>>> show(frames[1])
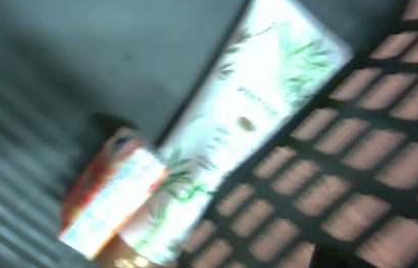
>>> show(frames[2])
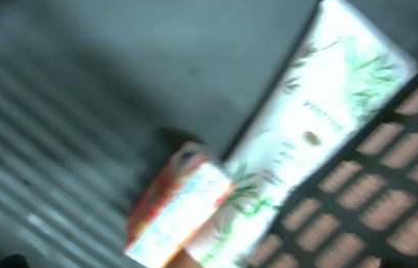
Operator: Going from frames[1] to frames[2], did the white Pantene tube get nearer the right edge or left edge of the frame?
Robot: right edge
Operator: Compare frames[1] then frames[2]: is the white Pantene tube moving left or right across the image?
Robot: right
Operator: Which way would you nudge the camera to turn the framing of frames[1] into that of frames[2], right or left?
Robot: left
